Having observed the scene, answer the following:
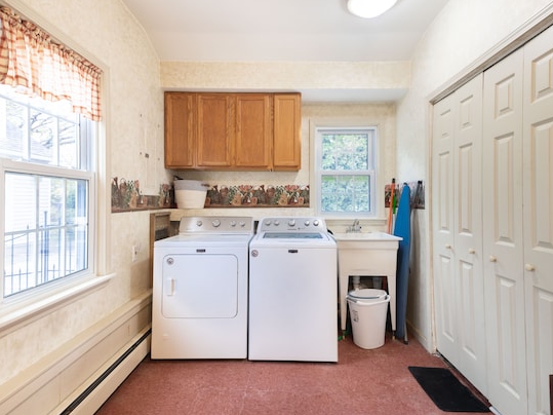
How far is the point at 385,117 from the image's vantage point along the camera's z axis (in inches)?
124

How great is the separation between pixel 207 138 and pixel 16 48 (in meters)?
1.64

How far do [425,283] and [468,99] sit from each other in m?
1.43

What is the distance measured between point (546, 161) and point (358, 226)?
1.82m

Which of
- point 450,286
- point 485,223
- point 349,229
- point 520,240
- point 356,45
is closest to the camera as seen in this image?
point 520,240

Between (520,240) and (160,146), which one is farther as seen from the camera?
(160,146)

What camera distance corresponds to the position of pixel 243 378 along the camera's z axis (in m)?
2.01

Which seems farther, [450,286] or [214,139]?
[214,139]

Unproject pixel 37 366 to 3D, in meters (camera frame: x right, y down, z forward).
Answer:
(-1.10, 0.73, 1.34)

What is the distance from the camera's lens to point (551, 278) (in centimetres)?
127

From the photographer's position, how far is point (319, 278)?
217 centimetres

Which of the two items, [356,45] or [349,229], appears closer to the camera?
[356,45]

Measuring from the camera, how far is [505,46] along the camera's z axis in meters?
1.52

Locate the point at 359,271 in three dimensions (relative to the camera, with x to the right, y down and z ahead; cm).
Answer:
(74, 57, 257)

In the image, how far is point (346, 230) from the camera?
309 cm

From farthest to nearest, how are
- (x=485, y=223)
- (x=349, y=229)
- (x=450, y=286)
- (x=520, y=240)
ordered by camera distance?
(x=349, y=229), (x=450, y=286), (x=485, y=223), (x=520, y=240)

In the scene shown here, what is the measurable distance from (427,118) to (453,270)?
1.21 m

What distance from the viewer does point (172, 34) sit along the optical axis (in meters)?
2.51

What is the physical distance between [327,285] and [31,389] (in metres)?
1.73

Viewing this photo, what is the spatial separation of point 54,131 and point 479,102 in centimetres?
245

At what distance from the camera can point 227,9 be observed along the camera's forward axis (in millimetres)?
2237

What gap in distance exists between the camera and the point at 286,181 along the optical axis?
316 cm

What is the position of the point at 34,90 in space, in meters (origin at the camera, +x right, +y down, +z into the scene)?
(-1.13, -0.54, 1.36)
